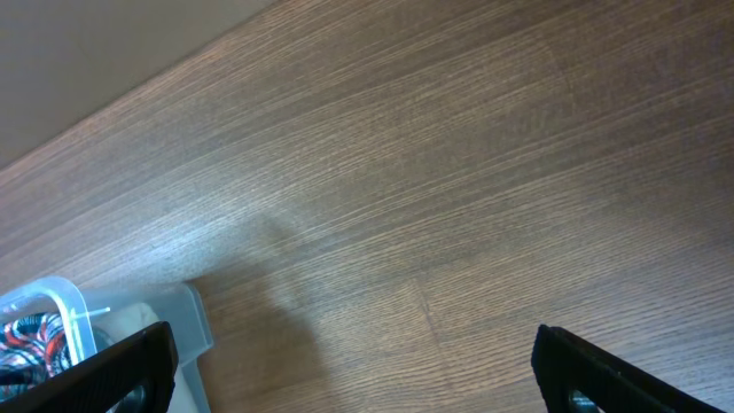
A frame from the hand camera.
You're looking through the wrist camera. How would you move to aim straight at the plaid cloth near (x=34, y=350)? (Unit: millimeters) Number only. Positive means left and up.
(+222, -121)
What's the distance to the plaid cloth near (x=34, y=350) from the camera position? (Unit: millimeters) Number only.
249
